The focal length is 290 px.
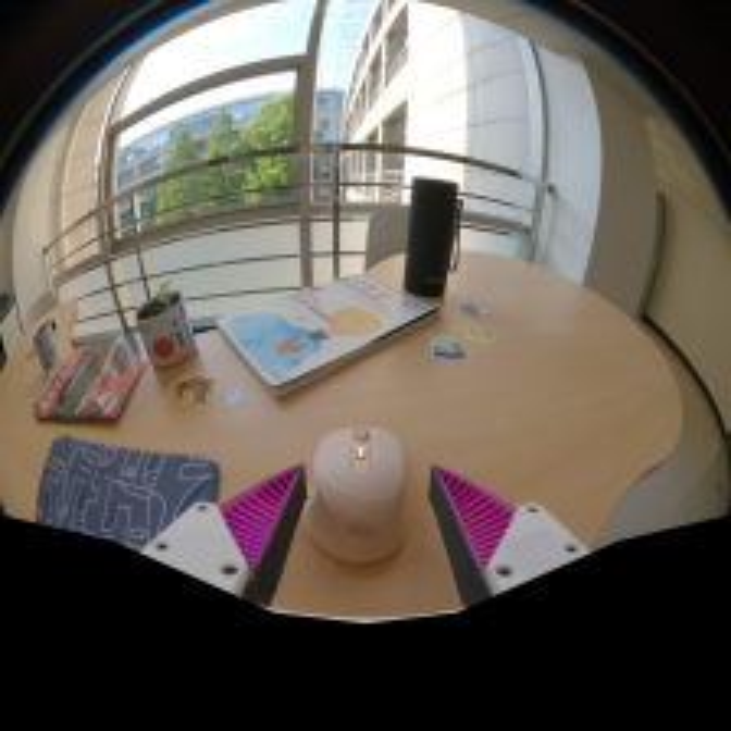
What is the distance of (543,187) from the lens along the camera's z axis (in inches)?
52.55

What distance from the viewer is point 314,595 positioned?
138mm

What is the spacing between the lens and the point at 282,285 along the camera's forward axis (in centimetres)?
167.7

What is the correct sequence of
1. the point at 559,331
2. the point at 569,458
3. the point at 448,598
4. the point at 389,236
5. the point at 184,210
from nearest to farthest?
the point at 448,598
the point at 569,458
the point at 559,331
the point at 389,236
the point at 184,210

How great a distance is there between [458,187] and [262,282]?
1.502m

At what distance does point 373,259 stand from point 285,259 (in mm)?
700

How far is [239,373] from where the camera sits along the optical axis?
0.313 meters

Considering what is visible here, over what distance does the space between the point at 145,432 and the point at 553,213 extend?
2.174 metres

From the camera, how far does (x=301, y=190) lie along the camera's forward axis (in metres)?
1.335

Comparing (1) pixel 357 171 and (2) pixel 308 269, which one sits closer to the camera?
(1) pixel 357 171

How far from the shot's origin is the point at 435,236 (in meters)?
0.432

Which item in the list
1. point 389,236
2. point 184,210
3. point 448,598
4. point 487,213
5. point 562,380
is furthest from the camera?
point 487,213

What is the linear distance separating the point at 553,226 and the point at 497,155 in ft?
2.778

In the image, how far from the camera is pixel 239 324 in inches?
14.94

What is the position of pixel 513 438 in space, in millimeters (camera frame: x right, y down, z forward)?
(146, 73, 249)

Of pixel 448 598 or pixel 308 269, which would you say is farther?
pixel 308 269

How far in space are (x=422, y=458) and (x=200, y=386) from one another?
0.832ft

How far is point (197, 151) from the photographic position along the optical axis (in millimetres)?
1082

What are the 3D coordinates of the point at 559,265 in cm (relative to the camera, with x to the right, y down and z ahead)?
(126.0, -64.1, 145.7)

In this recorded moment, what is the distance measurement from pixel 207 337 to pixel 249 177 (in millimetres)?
1412

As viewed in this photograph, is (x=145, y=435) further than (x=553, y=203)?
No

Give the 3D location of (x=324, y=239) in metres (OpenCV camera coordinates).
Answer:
(-0.239, -0.724, 1.541)

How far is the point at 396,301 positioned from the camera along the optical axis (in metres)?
0.452
